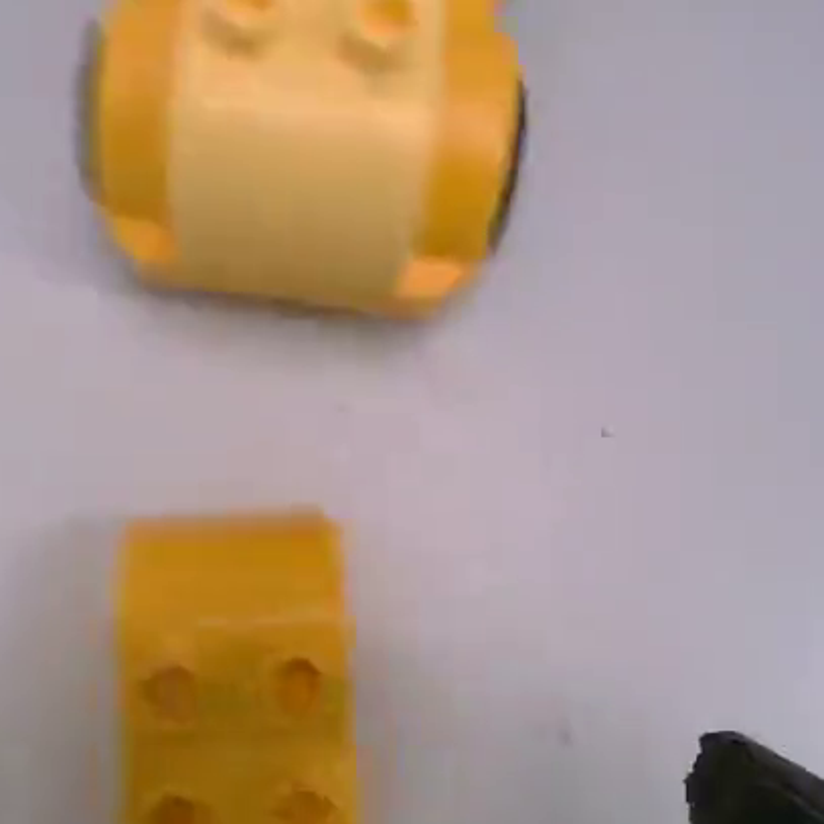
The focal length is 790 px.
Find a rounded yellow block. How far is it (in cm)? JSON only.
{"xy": [288, 150], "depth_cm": 9.7}
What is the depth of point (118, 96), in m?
0.102
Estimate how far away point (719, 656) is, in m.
0.130
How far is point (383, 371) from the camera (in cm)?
13.1
